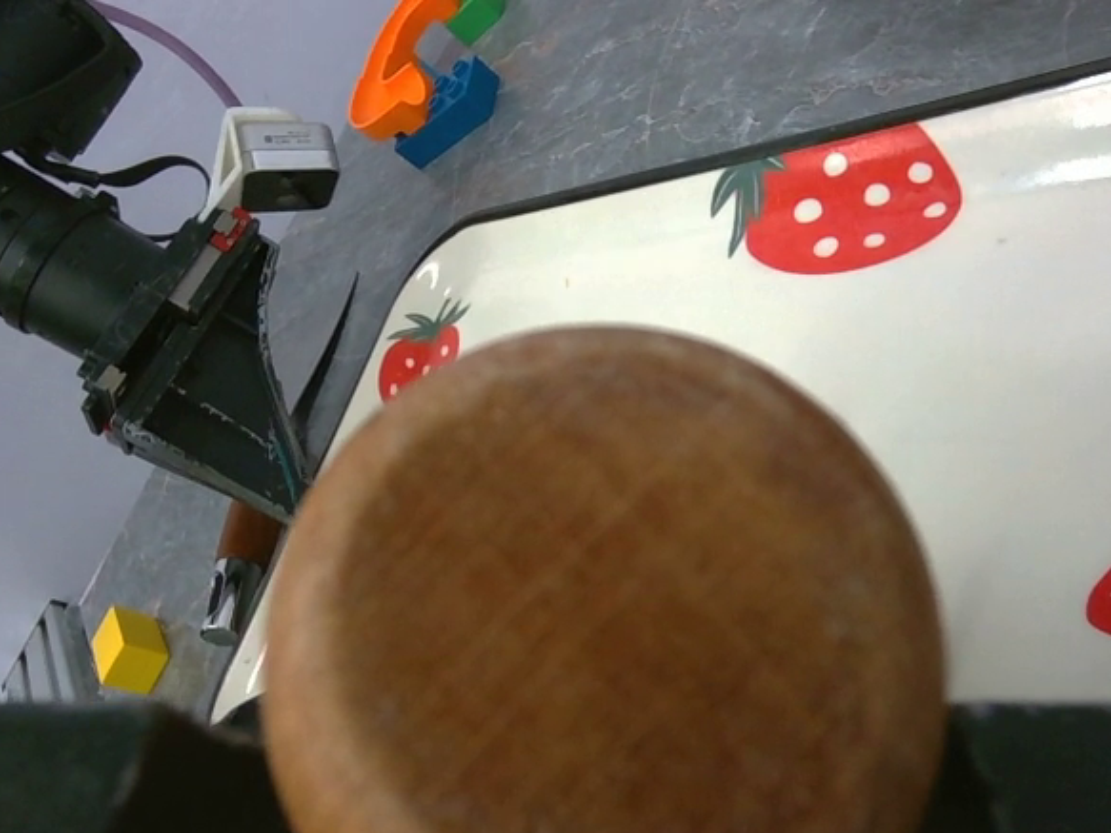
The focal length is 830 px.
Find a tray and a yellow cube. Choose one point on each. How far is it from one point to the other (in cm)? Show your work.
Tray: at (1060, 267), depth ≈ 18.2 cm
Yellow cube: at (130, 643), depth ≈ 43.2 cm
Gap across the image ≈ 37.4 cm
Depth gap = 43.2 - 18.2 = 25.0 cm
Total distance = sqrt(gap across the image^2 + depth gap^2) = sqrt(37.4^2 + 25.0^2) = 45.0 cm
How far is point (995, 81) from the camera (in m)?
0.22
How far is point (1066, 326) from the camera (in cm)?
17.6
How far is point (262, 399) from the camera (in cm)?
34.6
